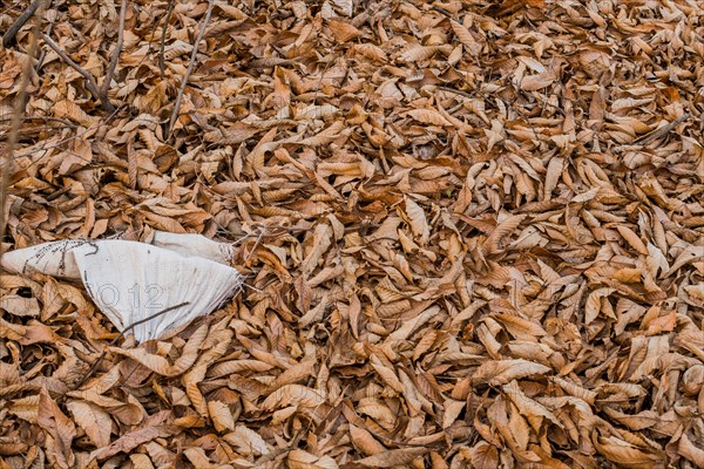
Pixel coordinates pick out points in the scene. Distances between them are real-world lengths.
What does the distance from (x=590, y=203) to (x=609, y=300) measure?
394 mm

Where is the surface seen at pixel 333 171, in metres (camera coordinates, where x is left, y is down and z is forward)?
(0.06, -0.21, 2.36)

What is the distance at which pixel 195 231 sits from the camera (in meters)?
2.20

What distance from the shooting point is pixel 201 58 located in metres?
2.76

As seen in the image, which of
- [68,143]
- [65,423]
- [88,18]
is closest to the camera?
[65,423]

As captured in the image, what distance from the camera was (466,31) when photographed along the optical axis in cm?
291

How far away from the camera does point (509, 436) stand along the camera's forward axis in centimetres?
178

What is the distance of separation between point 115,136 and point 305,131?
0.65 metres

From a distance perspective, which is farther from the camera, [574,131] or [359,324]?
[574,131]

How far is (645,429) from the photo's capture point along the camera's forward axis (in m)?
1.83

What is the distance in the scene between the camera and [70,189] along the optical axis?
88.7 inches

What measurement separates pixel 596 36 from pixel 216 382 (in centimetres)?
216

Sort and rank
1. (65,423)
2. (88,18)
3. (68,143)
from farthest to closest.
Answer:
(88,18), (68,143), (65,423)

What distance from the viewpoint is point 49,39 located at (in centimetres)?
258

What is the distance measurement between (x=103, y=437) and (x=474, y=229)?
1.24 m

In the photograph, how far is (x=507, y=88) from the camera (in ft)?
8.98

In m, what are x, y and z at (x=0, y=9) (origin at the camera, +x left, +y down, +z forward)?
(1.43, -0.92, 2.90)

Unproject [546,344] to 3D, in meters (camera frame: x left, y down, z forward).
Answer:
(-0.54, 0.30, 1.97)

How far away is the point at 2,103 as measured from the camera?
8.39 feet

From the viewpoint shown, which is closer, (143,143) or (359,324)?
(359,324)

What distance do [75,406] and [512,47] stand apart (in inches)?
83.0

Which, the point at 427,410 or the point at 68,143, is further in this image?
the point at 68,143

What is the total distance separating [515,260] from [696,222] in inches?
25.4
